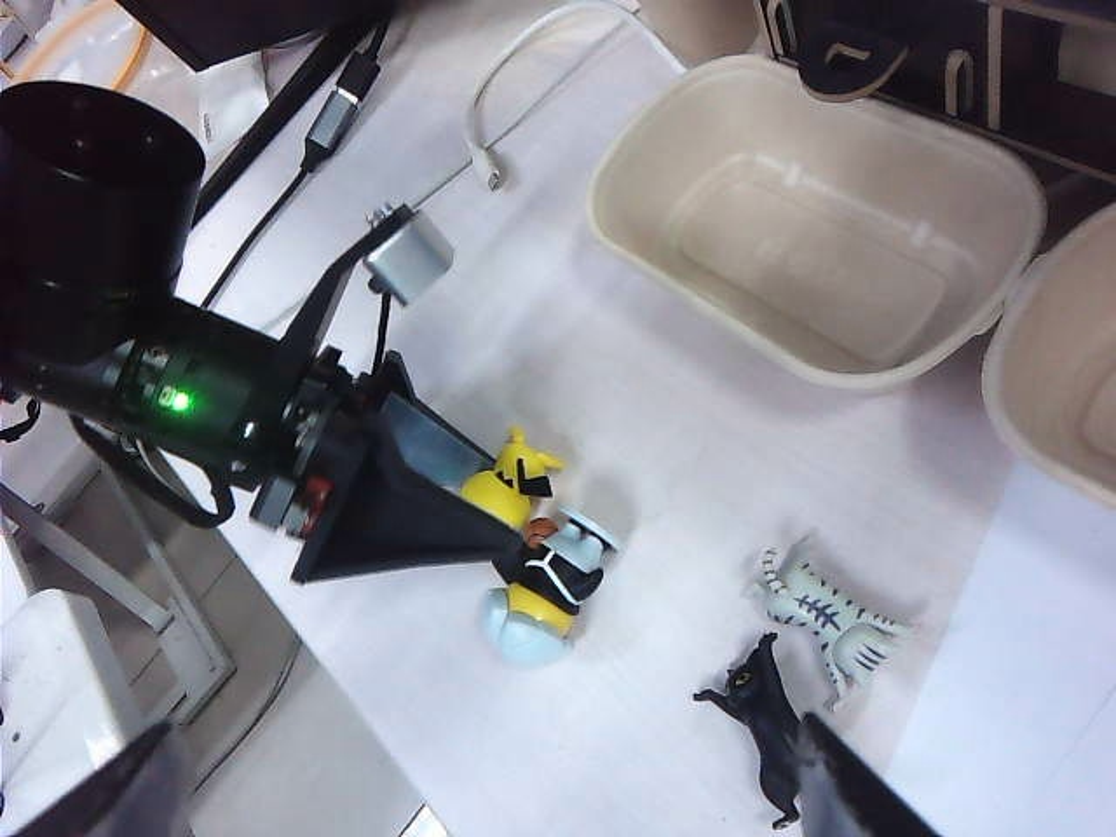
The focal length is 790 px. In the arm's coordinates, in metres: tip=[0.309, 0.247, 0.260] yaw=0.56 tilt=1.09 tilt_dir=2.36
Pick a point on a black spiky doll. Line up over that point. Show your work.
Black spiky doll: pixel (768, 715)
Going straight down, the gripper lands at: (805, 806)
Error right in the picture ≈ -0.007 m
Error up in the picture ≈ 0.028 m
Picture right, in the arm's axes = (cos(yaw), sin(yaw)) = (cos(0.56), sin(0.56)) = (0.847, 0.531)
Picture up, in the arm's axes = (-sin(yaw), cos(yaw)) = (-0.531, 0.847)
Move = error right × picture right + error up × picture up = -0.007 × (0.847, 0.531) + 0.028 × (-0.531, 0.847) = (-0.021, 0.020) m
Target = tip + move = (0.309, 0.247) + (-0.021, 0.020) = (0.288, 0.267) m
Distance to move = √((-0.021)² + 0.020²) = 0.029 m
Lined up to begin with (within 0.02 m)? 0.029 ≥ 0.02, so no
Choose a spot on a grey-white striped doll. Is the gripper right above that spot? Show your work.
Grey-white striped doll: pixel (823, 619)
Going straight down, the gripper lands at: (805, 806)
Error right in the picture ≈ 0.017 m
Error up in the picture ≈ 0.060 m
Picture right, in the arm's axes = (cos(yaw), sin(yaw)) = (cos(0.56), sin(0.56)) = (0.847, 0.531)
Picture up, in the arm's axes = (-sin(yaw), cos(yaw)) = (-0.531, 0.847)
Move = error right × picture right + error up × picture up = 0.017 × (0.847, 0.531) + 0.060 × (-0.531, 0.847) = (-0.017, 0.060) m
Target = tip + move = (0.309, 0.247) + (-0.017, 0.060) = (0.292, 0.307) m
Distance to move = √((-0.017)² + 0.060²) = 0.062 m
Lined up (within 0.02 m)? 0.062 ≥ 0.02, so no
